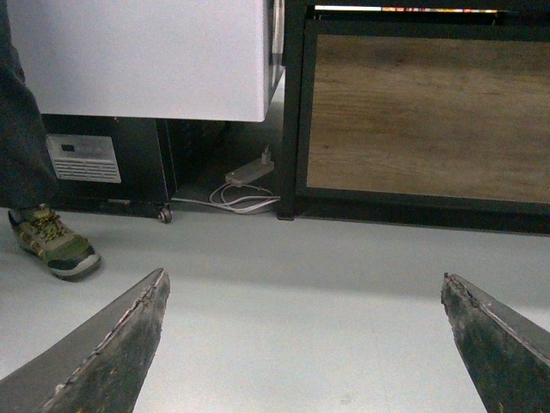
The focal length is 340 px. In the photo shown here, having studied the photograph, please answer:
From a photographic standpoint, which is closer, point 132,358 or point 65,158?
point 132,358

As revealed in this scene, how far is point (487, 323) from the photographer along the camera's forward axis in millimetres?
81

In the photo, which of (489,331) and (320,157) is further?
(320,157)

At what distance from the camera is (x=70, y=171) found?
3.340ft

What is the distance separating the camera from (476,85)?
0.841m

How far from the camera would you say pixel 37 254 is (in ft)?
2.776

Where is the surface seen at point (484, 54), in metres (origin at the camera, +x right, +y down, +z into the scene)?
(0.498, -0.367, 0.804)

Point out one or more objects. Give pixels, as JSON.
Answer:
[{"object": "pale floor", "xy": [257, 250]}]

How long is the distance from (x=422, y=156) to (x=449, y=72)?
0.720 ft

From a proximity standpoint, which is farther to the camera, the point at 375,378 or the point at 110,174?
the point at 110,174

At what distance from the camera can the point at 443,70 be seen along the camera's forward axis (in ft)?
2.730

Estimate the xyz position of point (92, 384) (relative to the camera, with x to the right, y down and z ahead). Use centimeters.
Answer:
(-3.5, 3.3, 6.5)

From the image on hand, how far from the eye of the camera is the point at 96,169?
3.304 feet

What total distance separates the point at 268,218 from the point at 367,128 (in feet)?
1.293

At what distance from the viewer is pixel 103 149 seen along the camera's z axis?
3.187 ft

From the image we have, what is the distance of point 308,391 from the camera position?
61.4 centimetres

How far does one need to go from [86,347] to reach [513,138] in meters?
1.085

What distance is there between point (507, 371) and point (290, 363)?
639 mm
